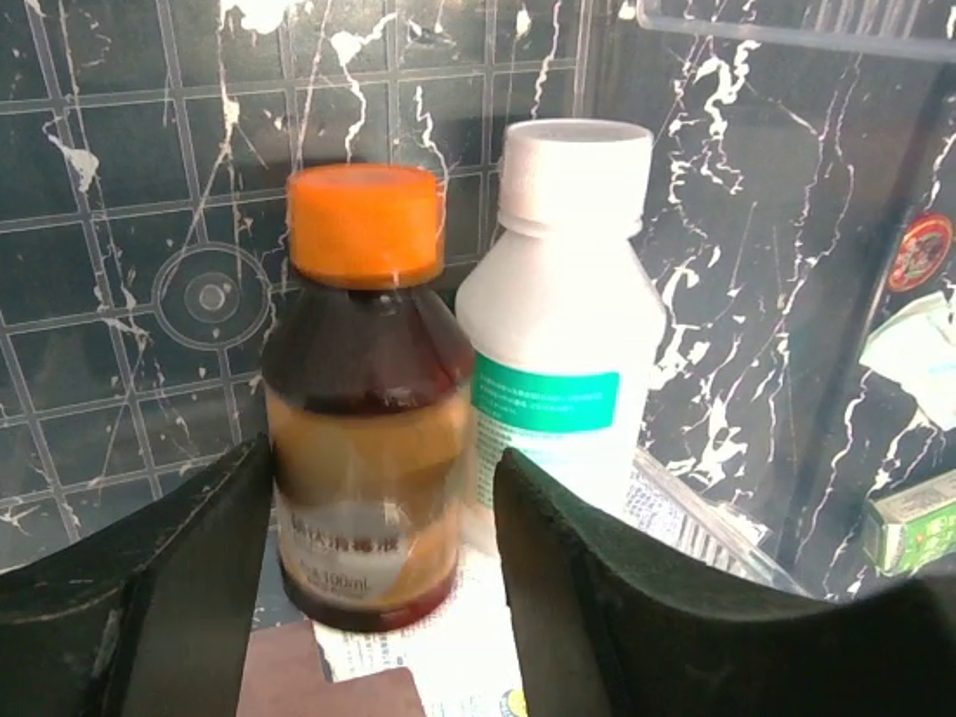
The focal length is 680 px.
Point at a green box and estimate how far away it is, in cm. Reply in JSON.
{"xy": [911, 525], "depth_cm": 26.6}
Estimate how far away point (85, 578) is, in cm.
7.4
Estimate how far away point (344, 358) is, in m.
0.123
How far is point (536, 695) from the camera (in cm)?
10.3
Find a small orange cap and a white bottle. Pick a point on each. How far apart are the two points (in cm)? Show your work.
Small orange cap: at (363, 221), depth ≈ 11.4 cm
White bottle: at (561, 311), depth ≈ 13.5 cm
Offset across the image ≈ 4.1 cm
Depth offset = 13.5 − 11.4 = 2.1 cm
Total distance = √(offset across the image² + depth offset²) = √(4.1² + 2.1²) = 4.6 cm
